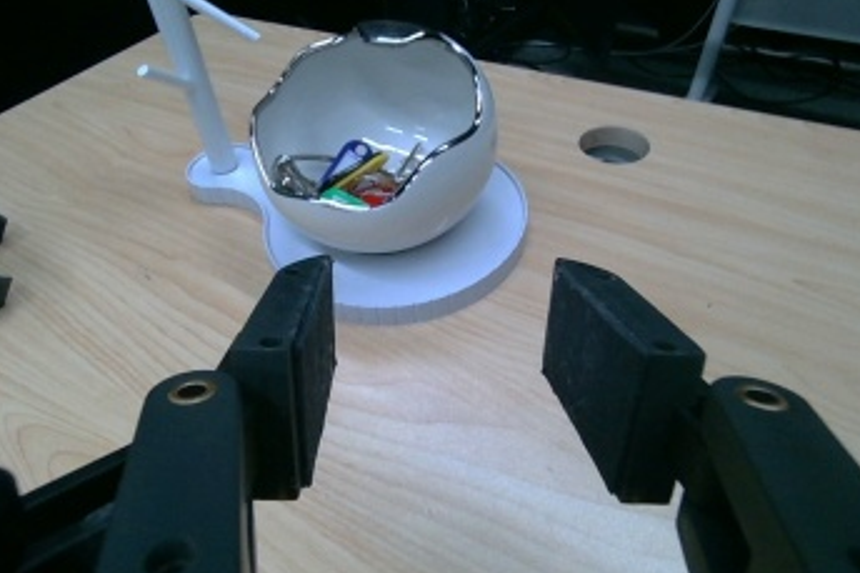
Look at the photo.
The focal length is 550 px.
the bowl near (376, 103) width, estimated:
12.7 cm
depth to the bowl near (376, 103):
35.4 cm
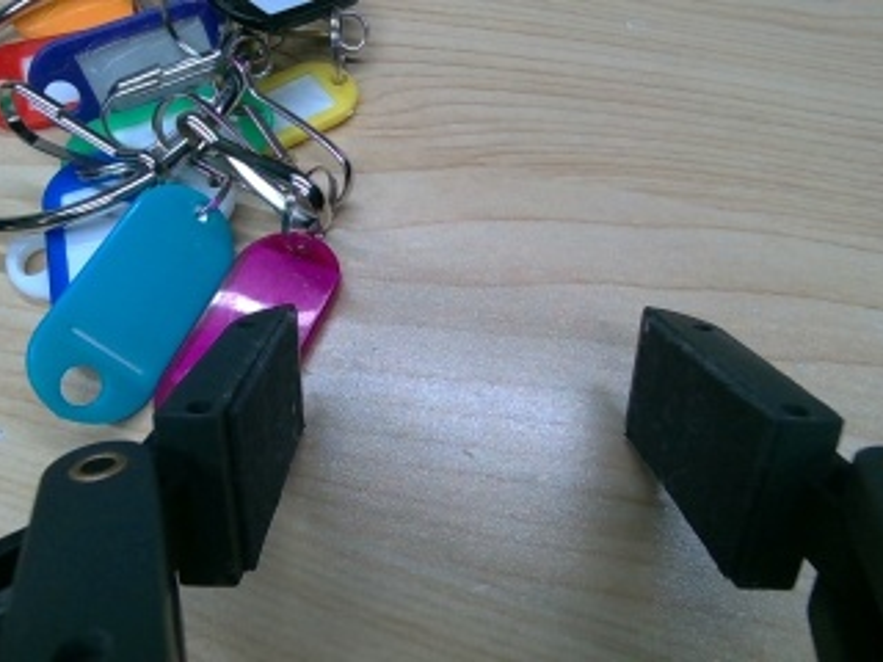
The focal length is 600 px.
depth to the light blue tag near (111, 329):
10.3 cm
